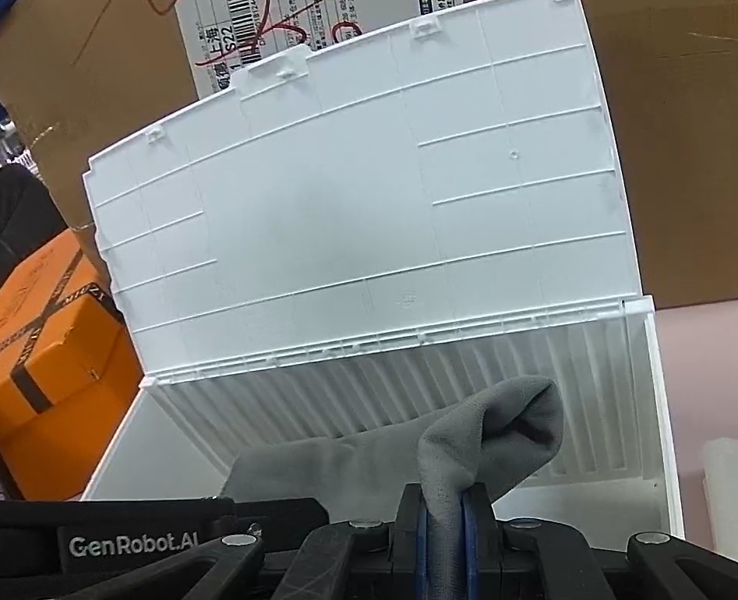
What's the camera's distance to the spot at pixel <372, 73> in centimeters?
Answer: 18.0
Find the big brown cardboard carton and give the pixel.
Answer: <690, 72>
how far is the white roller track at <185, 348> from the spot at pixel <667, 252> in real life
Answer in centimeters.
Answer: Not visible
